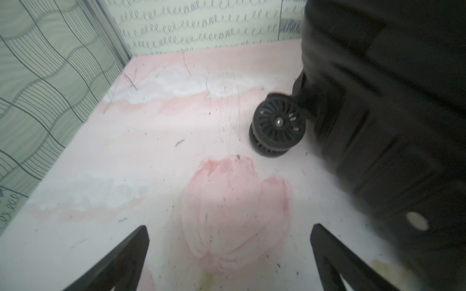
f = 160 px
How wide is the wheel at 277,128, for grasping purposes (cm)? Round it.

About 6 centimeters, judging by the image.

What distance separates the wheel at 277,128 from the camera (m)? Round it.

Its depth is about 0.16 meters.

